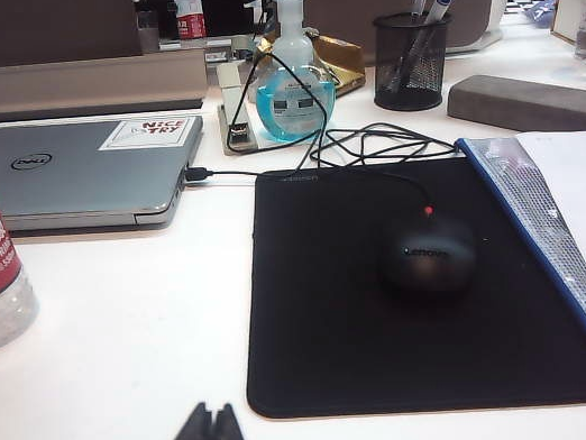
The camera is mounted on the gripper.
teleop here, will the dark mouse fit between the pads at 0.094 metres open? yes
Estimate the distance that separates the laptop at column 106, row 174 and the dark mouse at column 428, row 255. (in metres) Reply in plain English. About 0.308 metres apart.
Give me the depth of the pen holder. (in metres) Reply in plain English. 0.585 metres or so.
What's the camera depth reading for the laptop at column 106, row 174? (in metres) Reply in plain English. About 0.483 metres from the camera.
